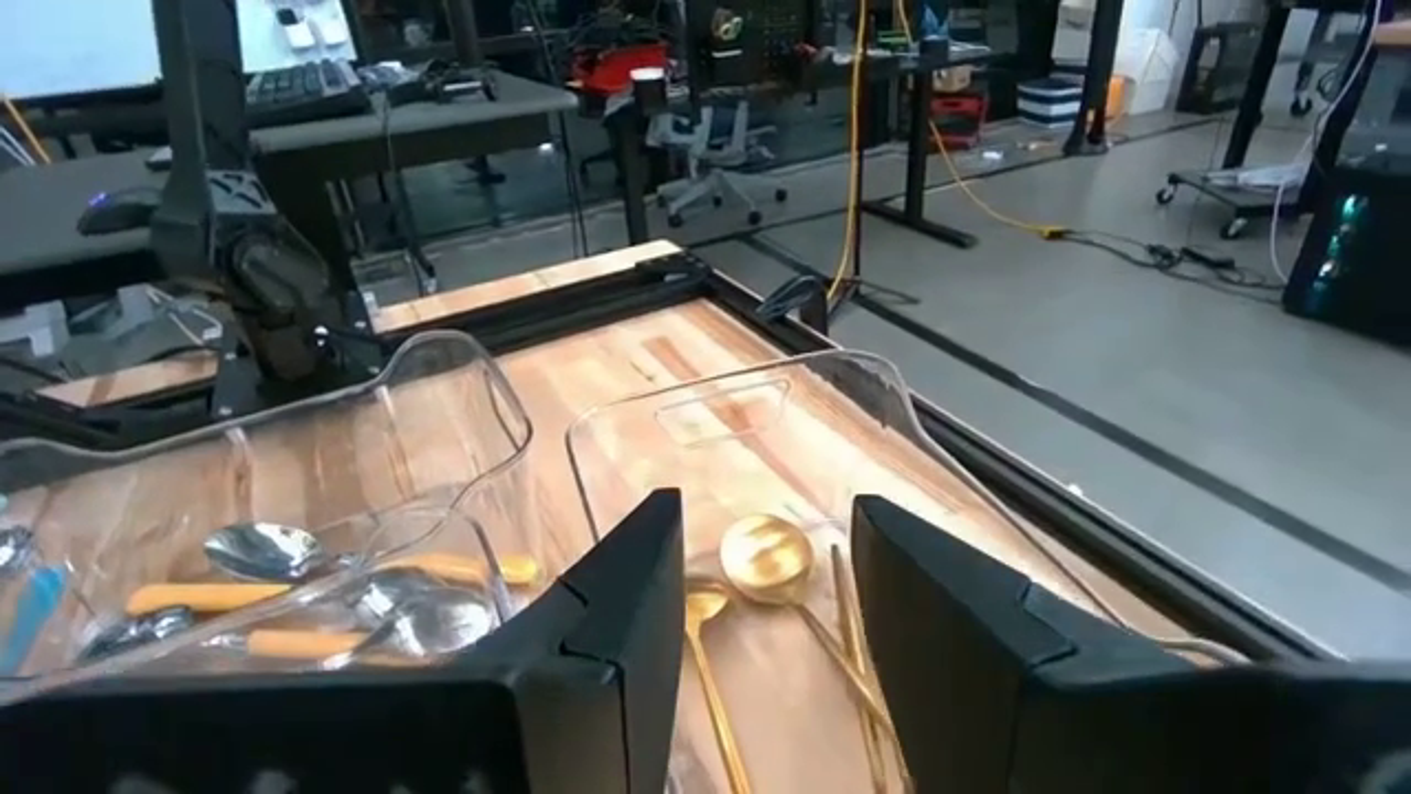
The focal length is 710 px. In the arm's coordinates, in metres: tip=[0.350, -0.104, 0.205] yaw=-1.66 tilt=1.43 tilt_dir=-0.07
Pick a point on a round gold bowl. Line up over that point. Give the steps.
Round gold bowl: pixel (763, 559)
Spot straight below the gripper: below the image
Error right in the image ≈ -0.003 m
Error up in the image ≈ 0.198 m
Image right, in the arm's axes = (cos(yaw), sin(yaw)) = (cos(-1.66), sin(-1.66)) = (-0.089, -0.996)
Image up, in the arm's axes = (-sin(yaw), cos(yaw)) = (0.996, -0.089)
Move = error right × image right + error up × image up = -0.003 × (-0.089, -0.996) + 0.198 × (0.996, -0.089) = (0.197, -0.015) m
New position = tip + move = (0.350, -0.104) + (0.197, -0.015) = (0.547, -0.119) m
Length of the move = √(0.197² + (-0.015)²) = 0.198 m
Already lined up (within 0.02 m)? 0.198 ≥ 0.02, so no
